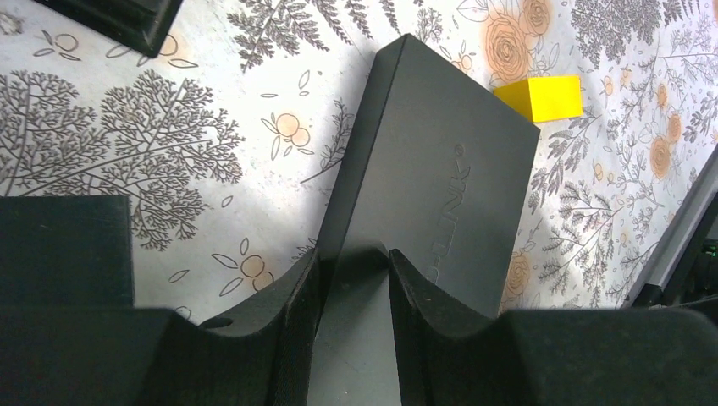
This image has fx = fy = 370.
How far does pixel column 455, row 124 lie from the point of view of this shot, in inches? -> ~6.6in.
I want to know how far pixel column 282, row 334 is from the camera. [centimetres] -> ~7.4cm.
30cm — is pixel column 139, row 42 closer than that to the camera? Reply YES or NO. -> YES.
